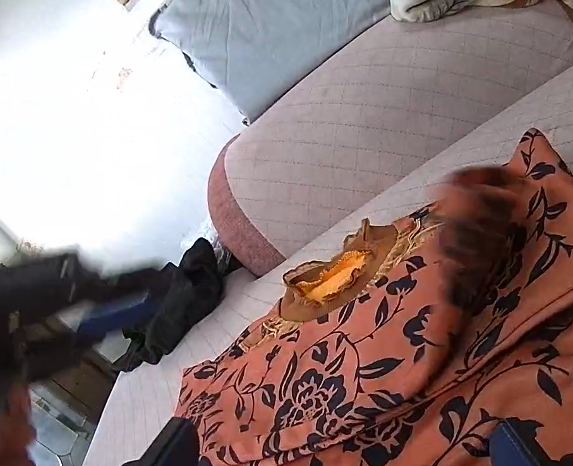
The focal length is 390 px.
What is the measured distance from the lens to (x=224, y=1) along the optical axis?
2.228 feet

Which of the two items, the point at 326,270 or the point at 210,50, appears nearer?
the point at 326,270

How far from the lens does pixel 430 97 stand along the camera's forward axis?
1.693ft

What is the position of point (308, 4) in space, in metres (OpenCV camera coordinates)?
(0.025, -0.430, 0.635)

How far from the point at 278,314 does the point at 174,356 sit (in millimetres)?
321

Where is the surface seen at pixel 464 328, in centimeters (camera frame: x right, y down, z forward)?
(10.8, 5.6, 21.4)

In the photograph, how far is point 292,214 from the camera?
0.635 metres

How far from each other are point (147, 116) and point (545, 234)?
944 millimetres

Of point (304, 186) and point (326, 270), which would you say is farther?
point (304, 186)

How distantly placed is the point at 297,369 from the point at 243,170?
43.3 centimetres

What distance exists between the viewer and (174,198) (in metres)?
1.016

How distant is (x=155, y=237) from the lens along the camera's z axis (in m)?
1.083

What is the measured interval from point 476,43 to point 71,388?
1.387m

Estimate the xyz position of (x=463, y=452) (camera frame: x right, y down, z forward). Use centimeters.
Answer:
(8.1, 10.0, 14.5)

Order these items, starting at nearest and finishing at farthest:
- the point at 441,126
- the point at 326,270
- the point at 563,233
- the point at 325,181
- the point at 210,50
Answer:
the point at 563,233 → the point at 326,270 → the point at 441,126 → the point at 325,181 → the point at 210,50

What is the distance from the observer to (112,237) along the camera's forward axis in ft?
3.634

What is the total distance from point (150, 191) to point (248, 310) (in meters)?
0.597

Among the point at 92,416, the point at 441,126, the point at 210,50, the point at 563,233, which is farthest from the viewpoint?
the point at 92,416

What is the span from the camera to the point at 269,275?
633 millimetres

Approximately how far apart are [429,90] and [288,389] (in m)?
0.452

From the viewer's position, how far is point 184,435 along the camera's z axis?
0.307 feet

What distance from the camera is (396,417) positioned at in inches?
8.09

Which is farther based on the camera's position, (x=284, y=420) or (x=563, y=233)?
(x=284, y=420)
